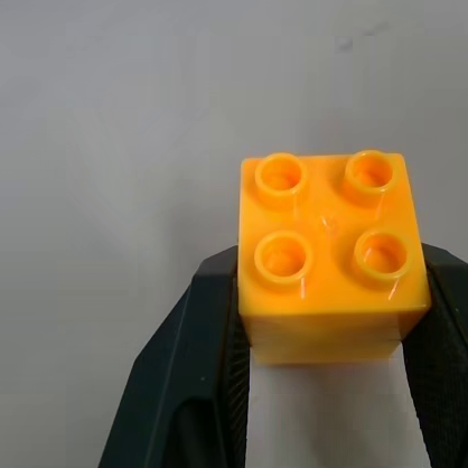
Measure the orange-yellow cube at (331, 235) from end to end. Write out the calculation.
Actual size ≈ 4.5 cm
Edges: (330, 155), (335, 360)
Size in pixels = √((335 − 330)² + (360 − 155)²) = 205 px
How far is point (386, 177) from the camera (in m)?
0.08
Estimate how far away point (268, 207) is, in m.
0.08
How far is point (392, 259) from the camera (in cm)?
7.6
